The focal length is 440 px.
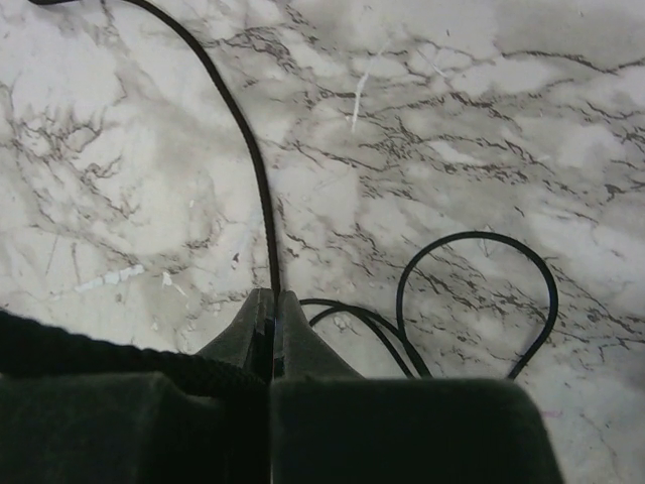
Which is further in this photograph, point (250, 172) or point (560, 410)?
point (250, 172)

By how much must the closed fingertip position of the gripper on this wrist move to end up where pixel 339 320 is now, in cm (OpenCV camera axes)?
(2.3, 1.5, 4.6)

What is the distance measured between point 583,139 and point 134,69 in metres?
0.223

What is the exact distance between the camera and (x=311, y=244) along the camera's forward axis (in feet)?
0.654

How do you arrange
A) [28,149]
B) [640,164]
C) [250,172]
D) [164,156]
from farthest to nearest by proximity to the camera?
[28,149] → [164,156] → [250,172] → [640,164]

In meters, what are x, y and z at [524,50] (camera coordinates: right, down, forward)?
(0.075, -0.071, 0.167)

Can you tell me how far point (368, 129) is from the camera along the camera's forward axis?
0.621 ft

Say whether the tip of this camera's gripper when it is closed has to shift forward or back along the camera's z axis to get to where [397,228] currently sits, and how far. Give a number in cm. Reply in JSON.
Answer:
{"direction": "forward", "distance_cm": 3.6}

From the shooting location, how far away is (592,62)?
15.9cm

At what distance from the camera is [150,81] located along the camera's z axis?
23.6 cm

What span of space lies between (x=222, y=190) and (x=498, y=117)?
0.128 m

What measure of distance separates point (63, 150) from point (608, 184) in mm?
285

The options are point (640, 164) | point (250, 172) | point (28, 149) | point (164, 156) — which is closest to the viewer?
point (640, 164)

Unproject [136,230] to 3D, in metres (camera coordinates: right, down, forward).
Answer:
(-0.105, -0.007, 0.240)

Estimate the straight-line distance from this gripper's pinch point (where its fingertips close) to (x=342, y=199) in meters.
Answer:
0.064

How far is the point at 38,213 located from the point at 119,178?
76mm

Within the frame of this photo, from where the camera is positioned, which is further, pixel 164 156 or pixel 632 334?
pixel 164 156

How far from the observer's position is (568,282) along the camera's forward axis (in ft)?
0.530

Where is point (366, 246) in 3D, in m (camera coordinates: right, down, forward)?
(0.018, 0.002, 0.190)

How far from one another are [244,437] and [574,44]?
17.3cm

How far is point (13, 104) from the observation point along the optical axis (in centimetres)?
28.3

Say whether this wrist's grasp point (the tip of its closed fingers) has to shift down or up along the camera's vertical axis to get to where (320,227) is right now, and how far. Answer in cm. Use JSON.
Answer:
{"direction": "up", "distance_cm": 2.6}

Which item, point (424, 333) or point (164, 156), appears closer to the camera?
point (424, 333)

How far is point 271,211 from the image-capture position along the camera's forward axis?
0.207 meters

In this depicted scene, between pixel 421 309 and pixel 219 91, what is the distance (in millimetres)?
144

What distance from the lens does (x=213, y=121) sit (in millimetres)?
220

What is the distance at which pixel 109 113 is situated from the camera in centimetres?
24.8
